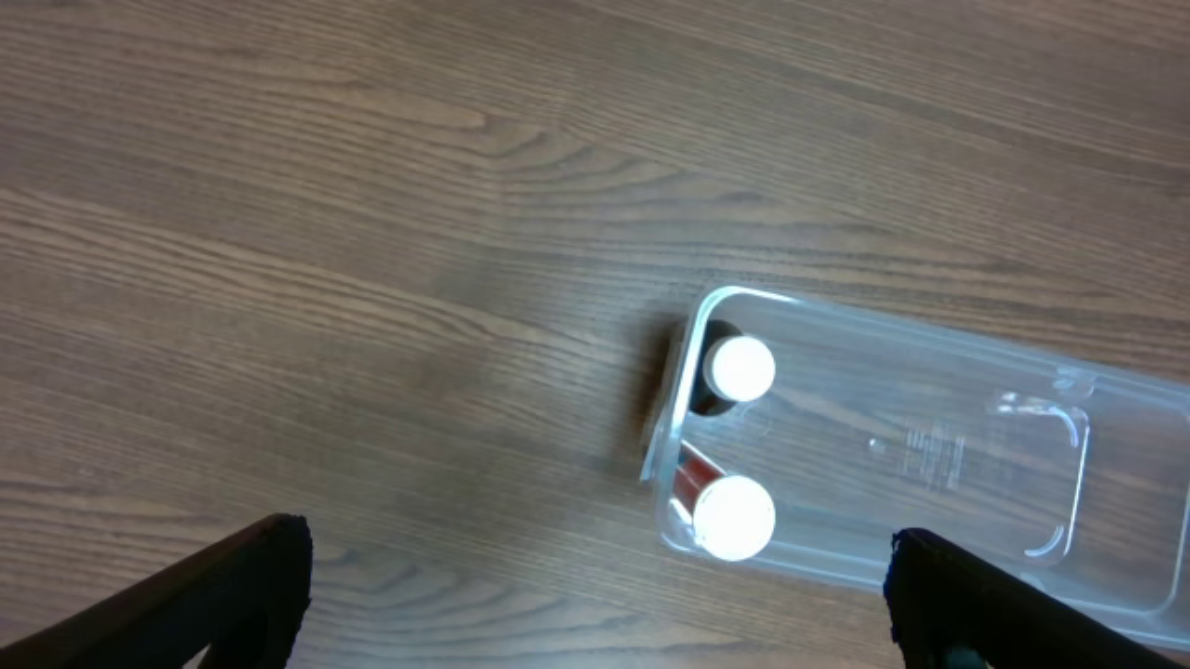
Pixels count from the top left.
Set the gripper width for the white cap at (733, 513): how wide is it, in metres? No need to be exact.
The white cap at (733, 513) is roughly 0.03 m across.

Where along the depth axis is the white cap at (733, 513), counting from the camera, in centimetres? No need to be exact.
From the viewpoint of this photo, the white cap at (733, 513) is 25 cm away.

